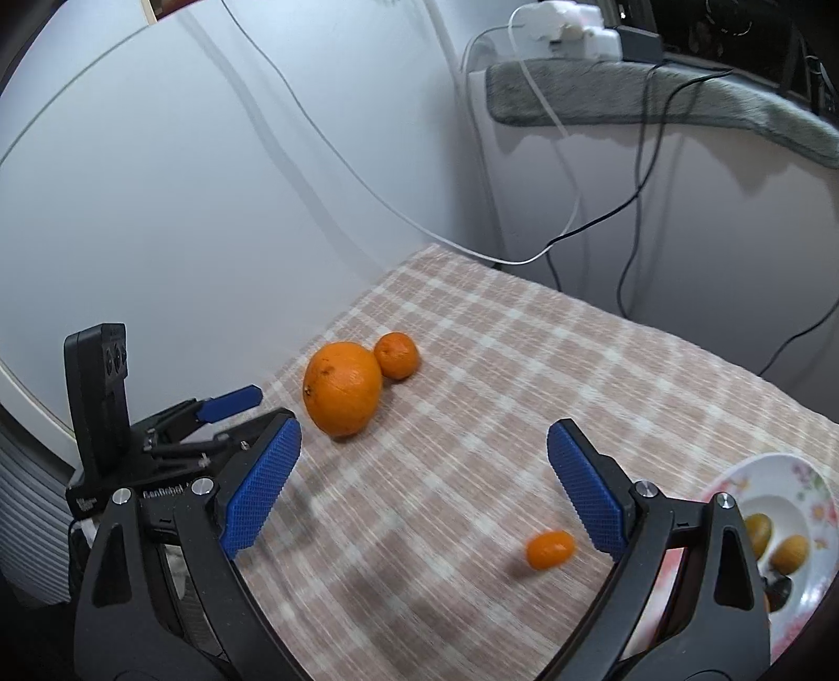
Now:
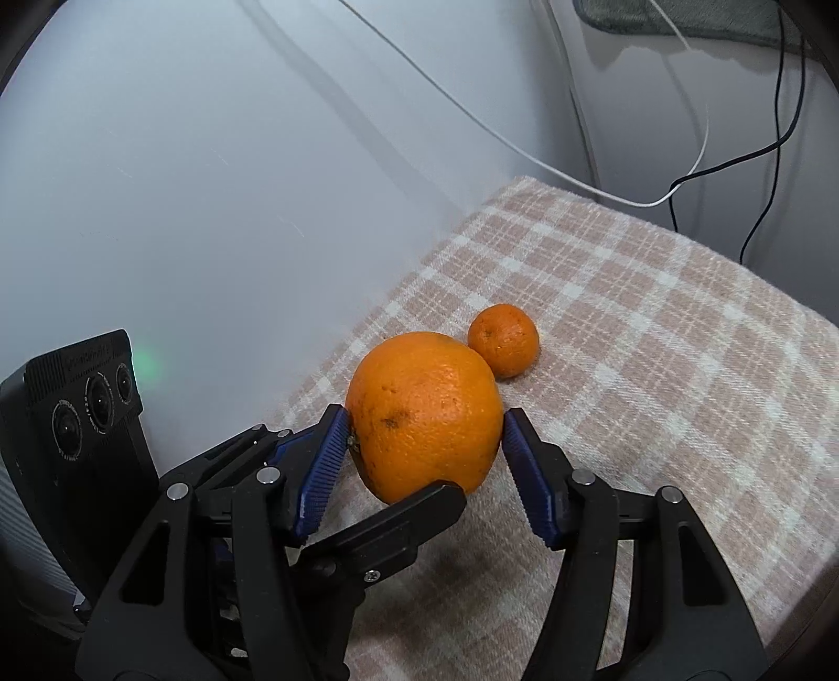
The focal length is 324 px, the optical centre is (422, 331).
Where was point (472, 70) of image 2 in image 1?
[398, 163]
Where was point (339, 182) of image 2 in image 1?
[298, 245]
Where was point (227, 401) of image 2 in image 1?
[205, 393]
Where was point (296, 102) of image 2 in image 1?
[275, 188]
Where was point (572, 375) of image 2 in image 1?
[436, 374]
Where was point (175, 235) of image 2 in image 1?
[188, 268]
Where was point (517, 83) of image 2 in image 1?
[434, 169]
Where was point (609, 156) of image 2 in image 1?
[511, 223]
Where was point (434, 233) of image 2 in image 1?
[361, 284]
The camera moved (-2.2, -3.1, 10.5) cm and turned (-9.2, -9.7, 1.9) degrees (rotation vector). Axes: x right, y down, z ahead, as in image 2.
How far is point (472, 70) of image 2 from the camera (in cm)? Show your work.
Same point in image 1: (398, 163)
Lens distortion: too large to triangulate
Depth by eye ≈ 20.2 cm
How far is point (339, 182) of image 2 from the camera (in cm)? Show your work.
Same point in image 1: (298, 245)
Lens distortion: too large to triangulate
Depth by eye ≈ 19.8 cm
